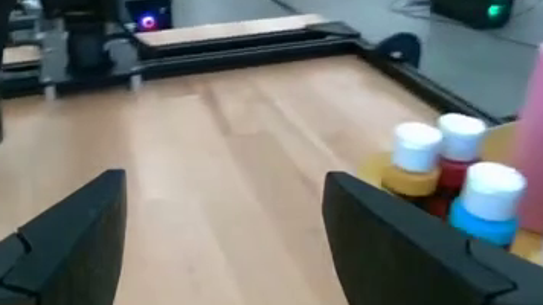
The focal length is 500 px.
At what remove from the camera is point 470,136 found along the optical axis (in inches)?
13.25

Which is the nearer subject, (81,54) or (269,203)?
(269,203)

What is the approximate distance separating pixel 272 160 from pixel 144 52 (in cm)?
27.9

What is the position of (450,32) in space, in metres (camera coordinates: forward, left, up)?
(3.307, -1.111, 0.764)

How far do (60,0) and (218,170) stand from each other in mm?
282

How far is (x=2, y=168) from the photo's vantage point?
443 mm

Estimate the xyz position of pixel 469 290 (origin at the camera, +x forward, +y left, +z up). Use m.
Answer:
(0.068, -0.024, -0.017)

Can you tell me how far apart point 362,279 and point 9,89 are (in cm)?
58.4

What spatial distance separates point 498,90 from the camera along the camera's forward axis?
8.538ft

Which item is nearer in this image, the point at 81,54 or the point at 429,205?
the point at 429,205

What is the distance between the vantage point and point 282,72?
659mm

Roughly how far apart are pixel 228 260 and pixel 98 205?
294 mm

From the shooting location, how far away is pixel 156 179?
0.444m

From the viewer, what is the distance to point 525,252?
38.8cm

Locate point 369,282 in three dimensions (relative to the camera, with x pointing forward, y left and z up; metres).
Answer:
(0.092, -0.016, -0.022)

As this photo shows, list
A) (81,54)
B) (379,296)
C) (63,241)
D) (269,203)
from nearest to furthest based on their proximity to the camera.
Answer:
(63,241)
(379,296)
(269,203)
(81,54)

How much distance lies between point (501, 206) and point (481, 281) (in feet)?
0.793

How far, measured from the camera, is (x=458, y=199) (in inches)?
12.42

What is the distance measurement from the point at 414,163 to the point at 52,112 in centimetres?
40.3

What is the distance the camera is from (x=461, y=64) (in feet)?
9.426

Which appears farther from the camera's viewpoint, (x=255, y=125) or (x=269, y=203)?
(x=255, y=125)

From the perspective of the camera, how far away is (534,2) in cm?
386.9

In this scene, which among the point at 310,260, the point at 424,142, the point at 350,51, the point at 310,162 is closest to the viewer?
the point at 424,142
